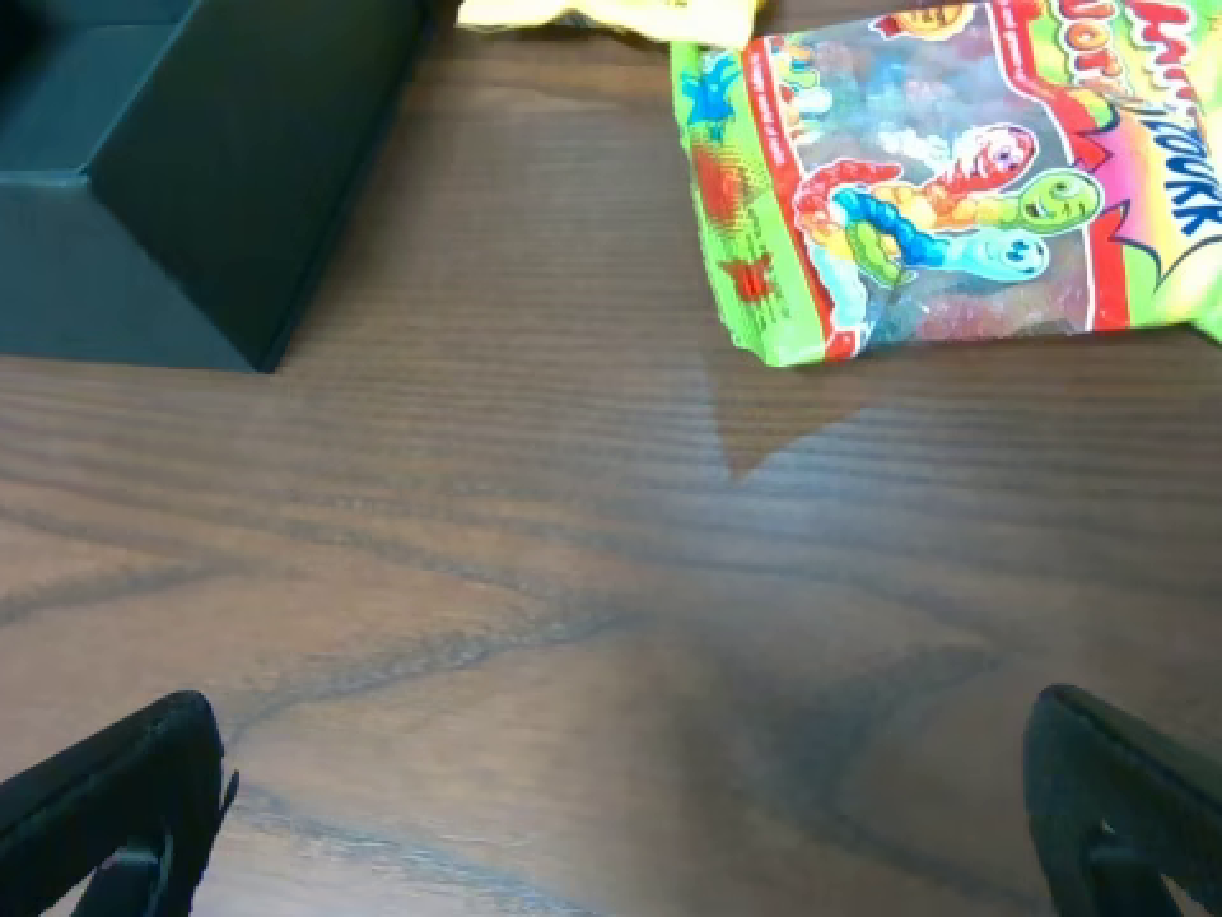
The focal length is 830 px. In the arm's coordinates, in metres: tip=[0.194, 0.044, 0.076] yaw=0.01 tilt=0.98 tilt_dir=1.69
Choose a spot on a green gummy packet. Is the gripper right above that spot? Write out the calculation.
Green gummy packet: at (1024, 179)
Going straight down, the gripper lands at: (681, 844)
Error right in the picture ≈ 0.095 m
Error up in the picture ≈ 0.148 m
Picture right, in the arm's axes = (cos(yaw), sin(yaw)) = (cos(0.01), sin(0.01)) = (1.000, 0.010)
Picture up, in the arm's axes = (-sin(yaw), cos(yaw)) = (-0.010, 1.000)
Move = error right × picture right + error up × picture up = 0.095 × (1.000, 0.010) + 0.148 × (-0.010, 1.000) = (0.094, 0.149) m
Target = tip + move = (0.194, 0.044) + (0.094, 0.149) = (0.288, 0.193) m
Distance to move = √(0.094² + 0.149²) = 0.176 m
Lined up (within 0.02 m)? 0.176 ≥ 0.02, so no
